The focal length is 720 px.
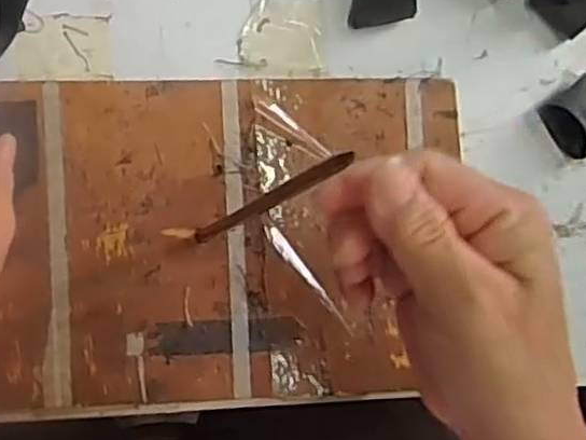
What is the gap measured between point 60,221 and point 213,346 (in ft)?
0.36

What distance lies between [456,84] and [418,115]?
1.53 inches

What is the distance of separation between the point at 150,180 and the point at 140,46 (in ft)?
0.27

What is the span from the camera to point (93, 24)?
1.317 feet

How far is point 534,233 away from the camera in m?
0.26

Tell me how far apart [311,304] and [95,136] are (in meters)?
0.15

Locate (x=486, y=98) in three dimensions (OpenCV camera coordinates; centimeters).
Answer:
(11.2, -7.5, 47.1)

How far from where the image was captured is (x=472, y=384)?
26.4cm

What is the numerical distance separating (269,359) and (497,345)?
0.579 ft

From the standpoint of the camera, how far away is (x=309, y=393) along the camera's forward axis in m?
0.41

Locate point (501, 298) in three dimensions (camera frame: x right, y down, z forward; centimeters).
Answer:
(6.4, 2.5, 25.5)

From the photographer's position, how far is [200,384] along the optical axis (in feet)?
1.29

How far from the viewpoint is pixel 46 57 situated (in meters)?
0.39

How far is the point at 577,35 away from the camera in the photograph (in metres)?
0.48

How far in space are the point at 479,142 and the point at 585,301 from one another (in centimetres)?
11.2

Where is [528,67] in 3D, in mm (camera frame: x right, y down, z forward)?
(139, -95, 483)

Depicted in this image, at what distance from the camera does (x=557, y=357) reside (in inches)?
10.55

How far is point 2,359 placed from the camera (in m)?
0.37
